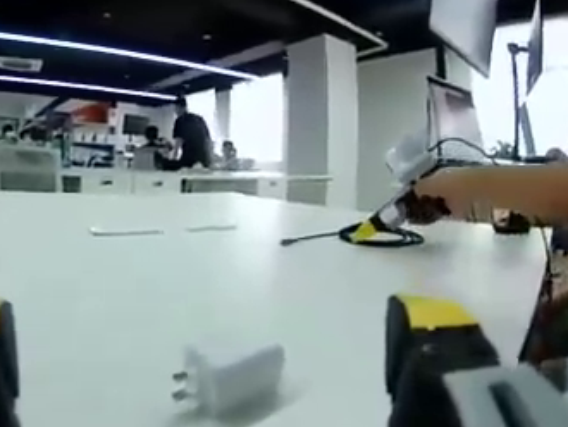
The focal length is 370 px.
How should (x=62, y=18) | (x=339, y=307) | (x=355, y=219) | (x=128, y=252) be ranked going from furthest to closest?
1. (x=62, y=18)
2. (x=355, y=219)
3. (x=128, y=252)
4. (x=339, y=307)

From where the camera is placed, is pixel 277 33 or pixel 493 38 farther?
pixel 277 33

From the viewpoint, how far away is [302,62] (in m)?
4.92

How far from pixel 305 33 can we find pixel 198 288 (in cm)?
518.7

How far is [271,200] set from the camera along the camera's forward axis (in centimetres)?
123.2

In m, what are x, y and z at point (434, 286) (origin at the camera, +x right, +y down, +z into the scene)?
(0.179, 0.091, 0.397)

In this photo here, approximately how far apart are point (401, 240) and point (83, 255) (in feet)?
1.70

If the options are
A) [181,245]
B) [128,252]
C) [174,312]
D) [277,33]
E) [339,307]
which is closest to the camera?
[174,312]

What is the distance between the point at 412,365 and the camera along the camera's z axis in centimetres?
7.8

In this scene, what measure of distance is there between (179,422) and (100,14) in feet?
15.68

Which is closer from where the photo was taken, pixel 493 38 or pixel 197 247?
pixel 197 247

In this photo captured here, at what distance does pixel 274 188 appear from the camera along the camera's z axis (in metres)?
3.71

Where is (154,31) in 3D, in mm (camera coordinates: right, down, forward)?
(-1740, -2495, 4309)

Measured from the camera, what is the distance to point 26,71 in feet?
15.02

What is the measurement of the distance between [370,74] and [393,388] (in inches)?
235.85

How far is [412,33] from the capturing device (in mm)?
4704

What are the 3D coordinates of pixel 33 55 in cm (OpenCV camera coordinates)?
(-395.7, -242.6, 436.4)

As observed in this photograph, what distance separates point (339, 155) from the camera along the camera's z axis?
4898 mm

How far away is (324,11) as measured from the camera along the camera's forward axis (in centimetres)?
389.1

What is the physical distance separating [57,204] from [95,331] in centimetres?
69.8

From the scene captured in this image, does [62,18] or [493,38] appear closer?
[493,38]

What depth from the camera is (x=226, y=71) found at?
5763 millimetres

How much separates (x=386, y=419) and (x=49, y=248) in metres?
0.46
